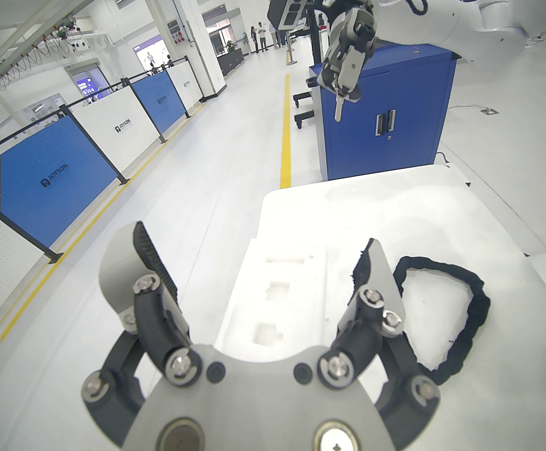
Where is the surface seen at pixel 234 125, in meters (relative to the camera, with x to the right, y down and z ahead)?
(-0.459, -1.760, 3.431)

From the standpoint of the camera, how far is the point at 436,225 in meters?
0.48

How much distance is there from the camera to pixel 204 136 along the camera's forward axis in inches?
138.87

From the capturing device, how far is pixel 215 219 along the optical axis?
178.5 cm

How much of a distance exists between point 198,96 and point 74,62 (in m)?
2.96

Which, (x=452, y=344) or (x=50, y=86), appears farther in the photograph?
(x=50, y=86)

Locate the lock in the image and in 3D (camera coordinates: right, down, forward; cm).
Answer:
(452,316), at (34.1, 15.6, 34.2)

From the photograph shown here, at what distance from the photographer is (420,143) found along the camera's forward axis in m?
1.11

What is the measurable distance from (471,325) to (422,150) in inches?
46.95

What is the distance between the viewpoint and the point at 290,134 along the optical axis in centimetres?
253.0

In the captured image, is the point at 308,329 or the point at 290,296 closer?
the point at 308,329

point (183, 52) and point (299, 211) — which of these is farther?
point (183, 52)

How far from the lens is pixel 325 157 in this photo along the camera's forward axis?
1.22 metres

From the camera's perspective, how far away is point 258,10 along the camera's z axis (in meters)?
5.62

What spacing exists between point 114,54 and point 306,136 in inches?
248.34

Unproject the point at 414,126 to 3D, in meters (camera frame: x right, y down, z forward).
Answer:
(0.818, -0.550, 1.044)

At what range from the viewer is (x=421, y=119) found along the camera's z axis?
1.02 metres

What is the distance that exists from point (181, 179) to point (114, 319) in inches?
68.37
